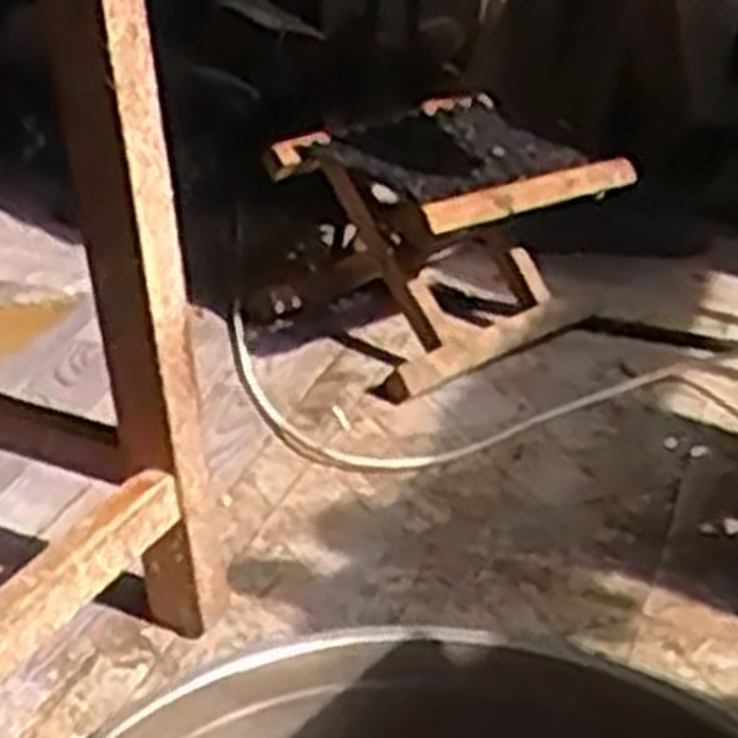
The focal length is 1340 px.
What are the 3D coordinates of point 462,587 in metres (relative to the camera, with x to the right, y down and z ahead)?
(0.071, 0.167, 1.025)

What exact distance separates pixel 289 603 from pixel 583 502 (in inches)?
11.20

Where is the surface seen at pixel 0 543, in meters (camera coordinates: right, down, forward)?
(-0.285, 0.135, 1.028)

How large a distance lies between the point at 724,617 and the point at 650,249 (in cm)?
80.6

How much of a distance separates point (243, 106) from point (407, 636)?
1161mm

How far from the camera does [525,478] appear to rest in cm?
117.3

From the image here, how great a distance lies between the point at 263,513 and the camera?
3.597 feet

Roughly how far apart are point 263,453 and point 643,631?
1.188ft

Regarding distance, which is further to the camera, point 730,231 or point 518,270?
point 730,231

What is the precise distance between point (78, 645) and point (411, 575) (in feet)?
0.862

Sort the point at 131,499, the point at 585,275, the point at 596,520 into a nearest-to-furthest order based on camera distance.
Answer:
1. the point at 131,499
2. the point at 596,520
3. the point at 585,275

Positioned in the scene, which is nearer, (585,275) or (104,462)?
(104,462)

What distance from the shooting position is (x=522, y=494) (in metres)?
1.147

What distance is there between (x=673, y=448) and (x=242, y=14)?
1193 mm

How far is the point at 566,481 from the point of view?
117.1 cm

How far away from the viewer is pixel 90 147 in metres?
0.781

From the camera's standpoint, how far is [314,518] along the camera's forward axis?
1.085 m

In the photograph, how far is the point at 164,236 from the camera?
2.657ft

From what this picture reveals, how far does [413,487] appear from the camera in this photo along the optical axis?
3.714 ft

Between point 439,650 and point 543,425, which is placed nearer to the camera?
point 439,650

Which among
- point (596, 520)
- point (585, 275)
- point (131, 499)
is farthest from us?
point (585, 275)

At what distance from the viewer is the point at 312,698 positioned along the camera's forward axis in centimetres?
67.4

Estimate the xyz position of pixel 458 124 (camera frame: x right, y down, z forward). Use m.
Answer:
(0.094, -0.258, 1.425)
